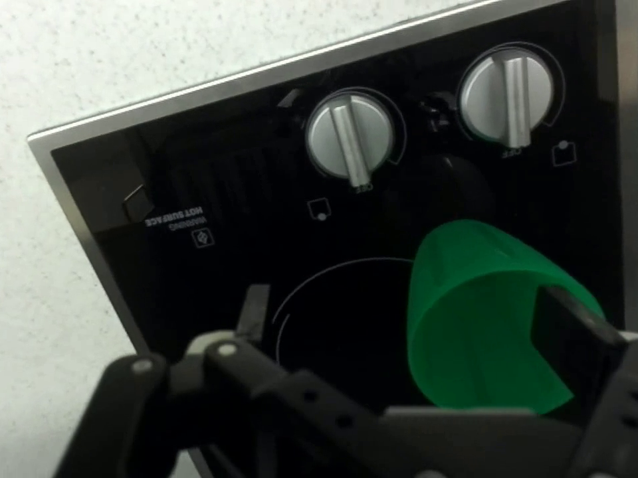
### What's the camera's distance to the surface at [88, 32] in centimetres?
23.1 centimetres.

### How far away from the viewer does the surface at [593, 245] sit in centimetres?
26.4 centimetres.

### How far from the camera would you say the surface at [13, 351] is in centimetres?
31.4 centimetres.

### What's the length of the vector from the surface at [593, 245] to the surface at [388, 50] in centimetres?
15.0 centimetres.

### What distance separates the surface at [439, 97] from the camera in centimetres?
23.3 centimetres.

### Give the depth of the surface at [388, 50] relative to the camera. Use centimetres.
22.5 centimetres.

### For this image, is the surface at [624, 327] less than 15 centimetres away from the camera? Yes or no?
No.

